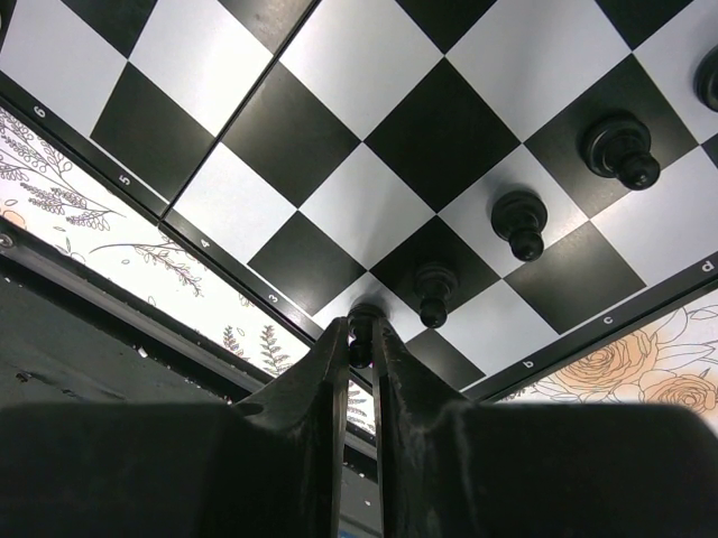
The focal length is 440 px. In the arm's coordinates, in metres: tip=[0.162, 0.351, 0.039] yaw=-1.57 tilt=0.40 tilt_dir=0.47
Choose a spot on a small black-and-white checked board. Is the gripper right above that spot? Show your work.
Small black-and-white checked board: pixel (330, 145)
Where the gripper would land: (361, 320)
Offset right in the picture ≈ -0.010 m
Offset up in the picture ≈ 0.060 m
Picture right, in the arm's axes = (cos(yaw), sin(yaw)) = (cos(-1.57), sin(-1.57)) = (0.001, -1.000)
Picture up, in the arm's axes = (-sin(yaw), cos(yaw)) = (1.000, 0.001)
Move = offset right × picture right + offset up × picture up = -0.010 × (0.001, -1.000) + 0.060 × (1.000, 0.001) = (0.060, 0.010) m
New position = tip + move = (0.162, 0.351) + (0.060, 0.010) = (0.222, 0.361) m
Distance to move = √(0.060² + 0.010²) = 0.061 m
Lined up (within 0.02 m)? 0.061 ≥ 0.02, so no
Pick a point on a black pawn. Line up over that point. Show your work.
Black pawn: pixel (519, 215)
Where the gripper would land: (361, 320)
Offset right in the picture ≈ 0.046 m
Offset up in the picture ≈ 0.044 m
Picture right, in the arm's axes = (cos(yaw), sin(yaw)) = (cos(-1.57), sin(-1.57)) = (0.001, -1.000)
Picture up, in the arm's axes = (-sin(yaw), cos(yaw)) = (1.000, 0.001)
Move = offset right × picture right + offset up × picture up = 0.046 × (0.001, -1.000) + 0.044 × (1.000, 0.001) = (0.044, -0.046) m
New position = tip + move = (0.162, 0.351) + (0.044, -0.046) = (0.206, 0.305) m
Distance to move = √(0.044² + (-0.046)²) = 0.064 m
Lined up before moving (within 0.02 m)? 0.064 ≥ 0.02, so no
